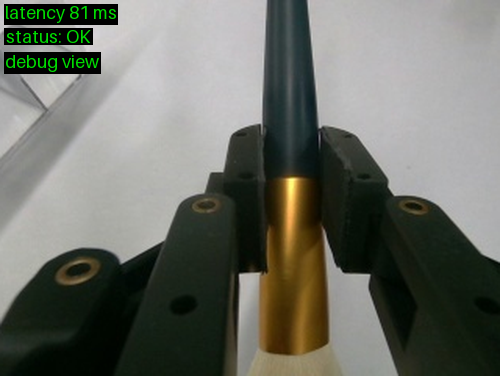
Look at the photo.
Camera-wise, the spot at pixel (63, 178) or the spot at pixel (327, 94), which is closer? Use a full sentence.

The spot at pixel (63, 178) and the spot at pixel (327, 94) differ in depth, and the closer of them is the spot at pixel (63, 178).

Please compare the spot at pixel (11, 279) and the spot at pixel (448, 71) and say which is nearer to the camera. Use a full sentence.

Of the spot at pixel (448, 71) and the spot at pixel (11, 279), the one nearer the lens is the spot at pixel (11, 279).

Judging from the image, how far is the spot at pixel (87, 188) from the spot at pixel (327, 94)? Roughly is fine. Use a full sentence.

The segment joining the spot at pixel (87, 188) and the spot at pixel (327, 94) has a length of 16 cm.

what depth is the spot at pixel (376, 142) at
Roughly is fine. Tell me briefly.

The depth of the spot at pixel (376, 142) is 21 cm.

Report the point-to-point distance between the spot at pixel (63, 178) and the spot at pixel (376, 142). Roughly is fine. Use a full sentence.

Measured point to point, the spot at pixel (63, 178) and the spot at pixel (376, 142) are 19 cm apart.

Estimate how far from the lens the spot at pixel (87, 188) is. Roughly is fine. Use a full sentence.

The spot at pixel (87, 188) appears at a camera distance of 19 cm.

